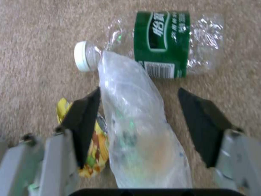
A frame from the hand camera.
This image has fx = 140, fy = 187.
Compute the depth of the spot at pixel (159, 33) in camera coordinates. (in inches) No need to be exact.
6 in.
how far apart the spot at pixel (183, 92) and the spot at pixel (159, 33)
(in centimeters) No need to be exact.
6 cm.
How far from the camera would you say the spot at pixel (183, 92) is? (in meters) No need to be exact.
0.12 m.
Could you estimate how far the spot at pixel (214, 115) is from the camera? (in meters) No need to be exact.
0.08 m.
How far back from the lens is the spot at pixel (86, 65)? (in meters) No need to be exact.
0.20 m.
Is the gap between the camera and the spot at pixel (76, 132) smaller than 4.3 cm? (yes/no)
No.
